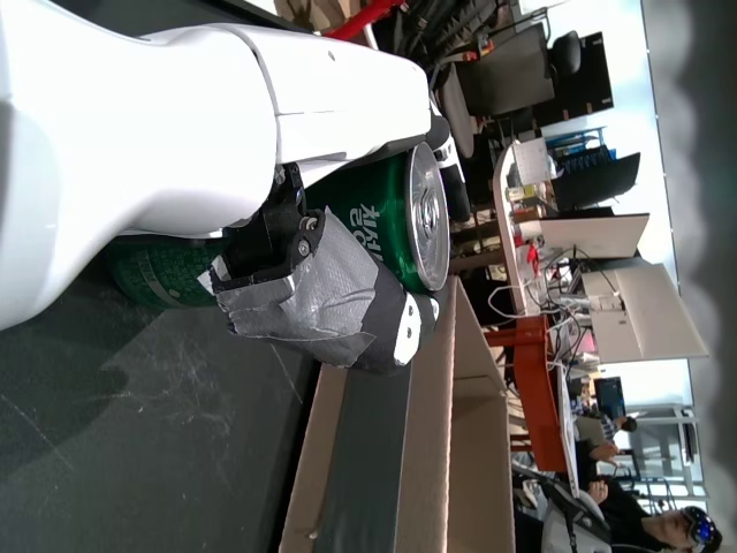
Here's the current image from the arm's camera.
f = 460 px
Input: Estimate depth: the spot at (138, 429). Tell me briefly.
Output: Looking through the camera, the spot at (138, 429) is about 185 millimeters away.
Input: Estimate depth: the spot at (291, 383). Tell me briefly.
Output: Looking through the camera, the spot at (291, 383) is about 285 millimeters away.
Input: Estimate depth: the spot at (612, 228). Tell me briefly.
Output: Looking through the camera, the spot at (612, 228) is about 1534 millimeters away.
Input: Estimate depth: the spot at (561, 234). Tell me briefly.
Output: Looking through the camera, the spot at (561, 234) is about 1599 millimeters away.
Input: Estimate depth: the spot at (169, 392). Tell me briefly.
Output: Looking through the camera, the spot at (169, 392) is about 201 millimeters away.
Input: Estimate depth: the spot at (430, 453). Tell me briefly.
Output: Looking through the camera, the spot at (430, 453) is about 241 millimeters away.
